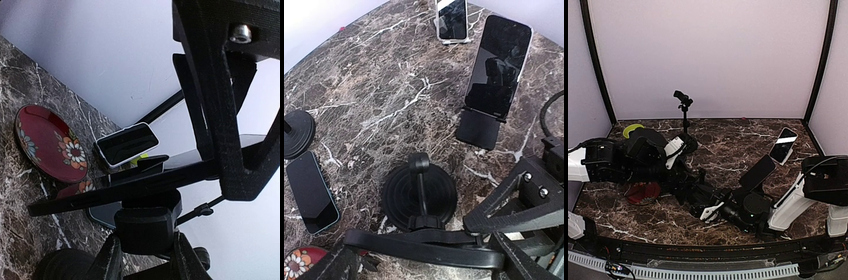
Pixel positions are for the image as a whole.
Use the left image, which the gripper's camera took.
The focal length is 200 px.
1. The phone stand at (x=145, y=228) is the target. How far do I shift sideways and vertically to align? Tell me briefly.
Move 0mm left and 19mm up.
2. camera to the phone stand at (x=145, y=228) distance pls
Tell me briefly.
Approximately 80mm.
